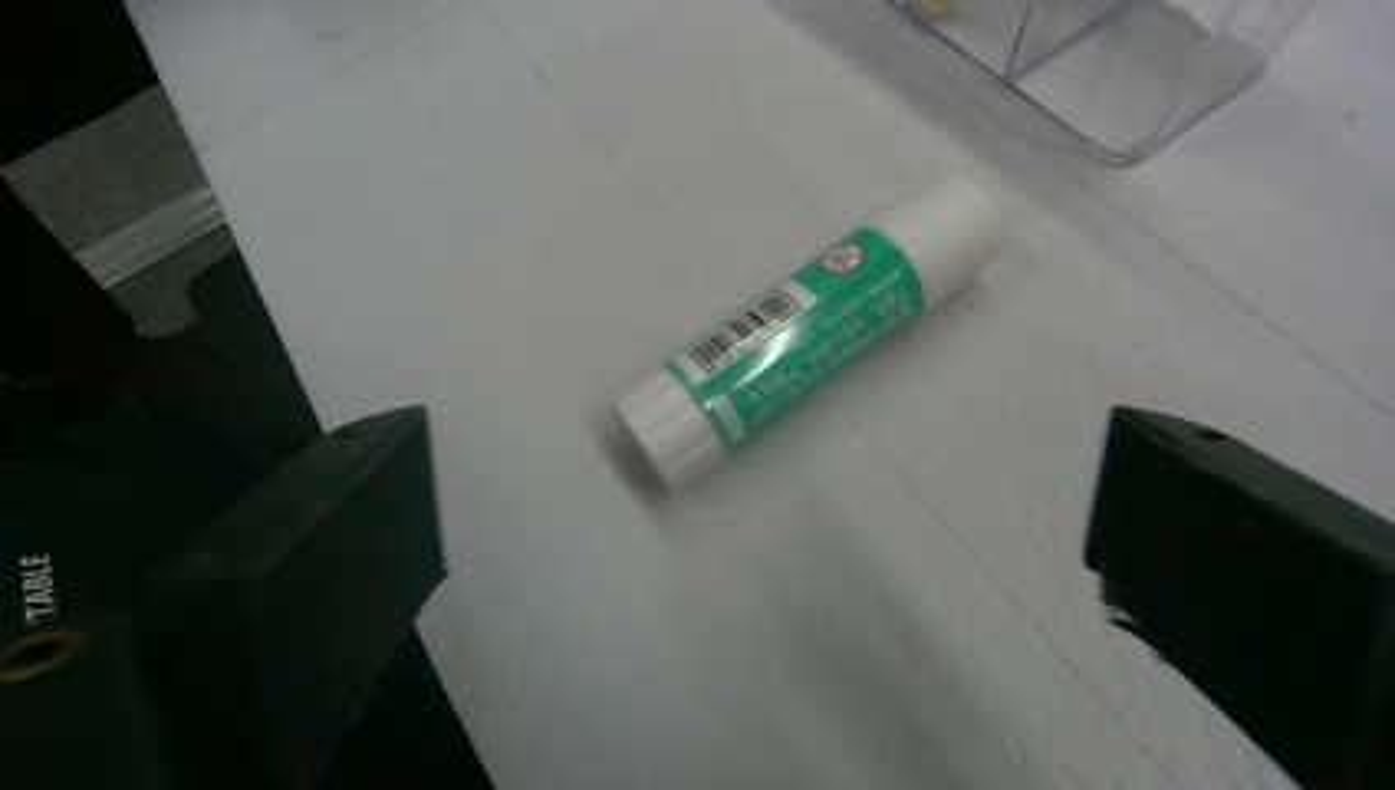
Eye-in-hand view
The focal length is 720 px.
### Check whether the width of the green label is under 0.91 cm.
no

### Check whether the width of the green glue stick is under 0.94 cm.
no

### wondering how long the green glue stick is
10 cm

### What's the physical length of the green label?
5 cm

